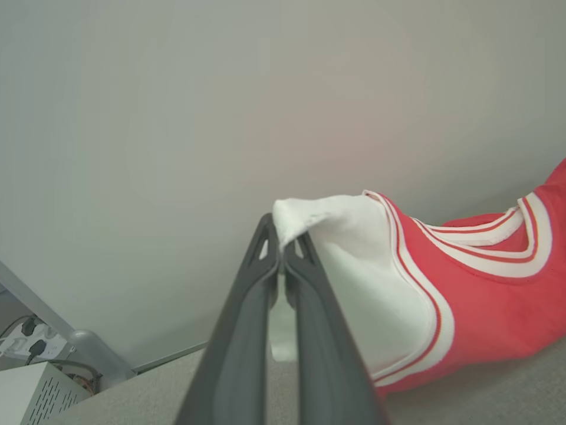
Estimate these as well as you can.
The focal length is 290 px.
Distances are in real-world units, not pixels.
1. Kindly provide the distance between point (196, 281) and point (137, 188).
0.199 m.
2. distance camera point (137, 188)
0.373 m.
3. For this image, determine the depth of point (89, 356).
0.505 m.
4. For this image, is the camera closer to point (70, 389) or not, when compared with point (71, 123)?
No.
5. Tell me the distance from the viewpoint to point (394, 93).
0.412 m.
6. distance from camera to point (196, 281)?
0.494 m.
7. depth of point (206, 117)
0.351 m.
